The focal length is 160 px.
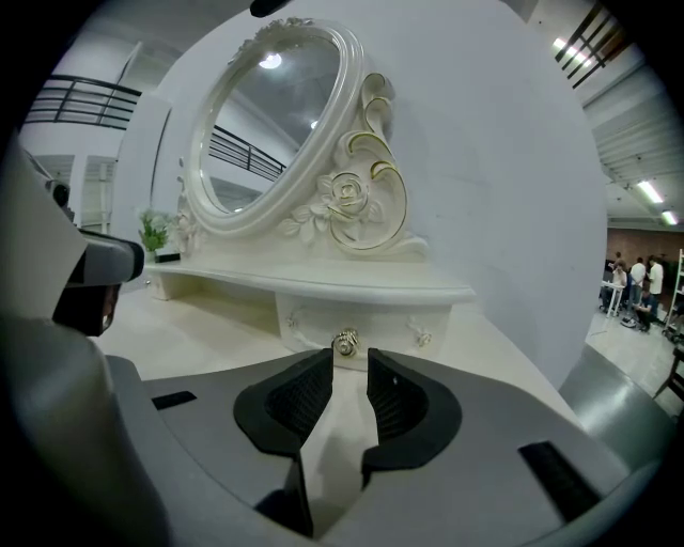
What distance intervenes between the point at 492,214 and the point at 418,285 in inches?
8.18

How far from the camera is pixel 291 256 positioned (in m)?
0.27

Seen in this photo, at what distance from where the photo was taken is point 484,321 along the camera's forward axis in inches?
8.10

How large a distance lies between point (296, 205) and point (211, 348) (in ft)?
0.80

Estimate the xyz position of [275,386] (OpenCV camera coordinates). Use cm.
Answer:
(-3.3, 5.1, 6.0)

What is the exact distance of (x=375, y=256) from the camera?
222mm

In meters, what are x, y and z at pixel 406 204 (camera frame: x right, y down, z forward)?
(0.077, -0.088, 0.194)

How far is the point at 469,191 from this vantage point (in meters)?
0.19

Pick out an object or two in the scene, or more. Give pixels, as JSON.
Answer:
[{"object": "drawer", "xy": [369, 324]}, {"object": "mirror", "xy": [273, 119]}]

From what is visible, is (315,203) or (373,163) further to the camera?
(315,203)

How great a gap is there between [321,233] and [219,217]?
0.24 meters

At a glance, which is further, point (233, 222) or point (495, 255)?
point (233, 222)

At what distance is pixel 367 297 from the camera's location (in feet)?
0.34

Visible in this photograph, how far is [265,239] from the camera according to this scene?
276mm

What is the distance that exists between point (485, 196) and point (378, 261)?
195 mm

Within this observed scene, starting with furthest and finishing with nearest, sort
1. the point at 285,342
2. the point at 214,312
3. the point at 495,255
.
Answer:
the point at 214,312 > the point at 495,255 > the point at 285,342

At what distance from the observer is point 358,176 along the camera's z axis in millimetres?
208

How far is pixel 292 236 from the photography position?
0.26 meters
